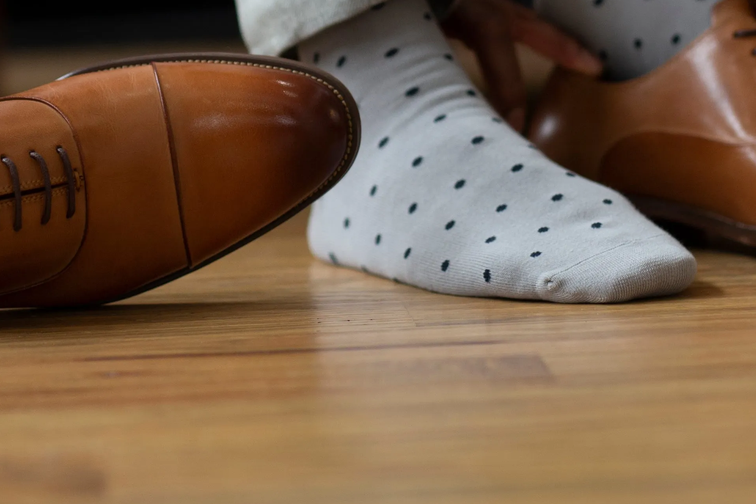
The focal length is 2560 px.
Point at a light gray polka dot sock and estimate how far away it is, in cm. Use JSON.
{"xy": [467, 185], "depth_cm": 115.7}
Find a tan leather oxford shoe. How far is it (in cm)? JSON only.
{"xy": [20, 197], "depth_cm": 109.8}
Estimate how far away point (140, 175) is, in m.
1.12
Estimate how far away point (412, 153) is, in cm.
118.2
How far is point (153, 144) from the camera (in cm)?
112.1
